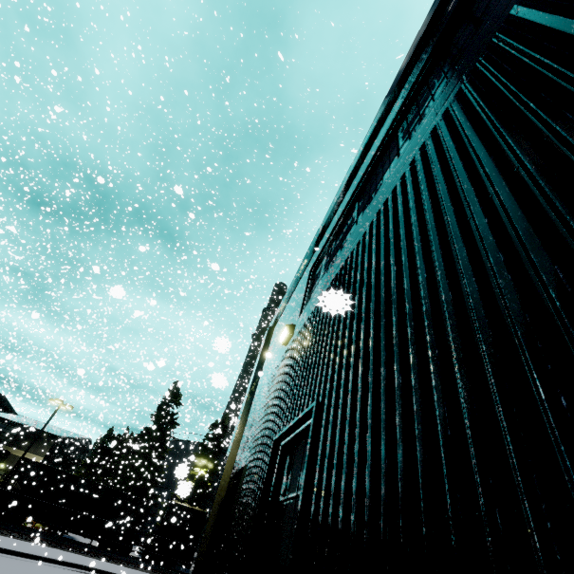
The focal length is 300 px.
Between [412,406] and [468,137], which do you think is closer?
[412,406]

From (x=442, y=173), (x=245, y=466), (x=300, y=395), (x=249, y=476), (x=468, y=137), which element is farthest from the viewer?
(x=245, y=466)

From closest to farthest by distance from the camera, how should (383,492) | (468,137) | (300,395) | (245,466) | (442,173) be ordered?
1. (383,492)
2. (468,137)
3. (442,173)
4. (300,395)
5. (245,466)

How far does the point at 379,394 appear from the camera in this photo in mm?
2022

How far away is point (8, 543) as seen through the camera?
1646 centimetres

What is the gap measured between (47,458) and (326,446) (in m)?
44.6

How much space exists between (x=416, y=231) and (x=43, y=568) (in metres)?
22.5

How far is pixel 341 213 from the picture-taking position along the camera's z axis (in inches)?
236

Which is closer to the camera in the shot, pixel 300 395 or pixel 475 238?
pixel 475 238

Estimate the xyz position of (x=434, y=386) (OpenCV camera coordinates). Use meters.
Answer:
(0.74, 0.50, 1.53)

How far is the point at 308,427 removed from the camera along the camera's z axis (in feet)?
11.3

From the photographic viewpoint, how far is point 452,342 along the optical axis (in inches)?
60.1

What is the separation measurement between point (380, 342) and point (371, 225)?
1818 mm

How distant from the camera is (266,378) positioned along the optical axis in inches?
299

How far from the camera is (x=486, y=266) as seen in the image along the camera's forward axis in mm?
1491

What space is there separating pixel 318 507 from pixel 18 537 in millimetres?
29452

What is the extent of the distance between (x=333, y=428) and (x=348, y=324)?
1.02 m

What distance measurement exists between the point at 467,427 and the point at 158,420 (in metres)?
48.5

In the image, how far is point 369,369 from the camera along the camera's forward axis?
7.51 feet

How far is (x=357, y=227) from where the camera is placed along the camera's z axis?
4.30m

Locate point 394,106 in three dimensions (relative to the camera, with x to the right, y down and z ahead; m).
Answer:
(1.74, -2.92, 4.90)

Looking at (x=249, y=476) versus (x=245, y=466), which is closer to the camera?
(x=249, y=476)

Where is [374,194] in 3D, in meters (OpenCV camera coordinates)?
(1.34, -1.43, 4.67)
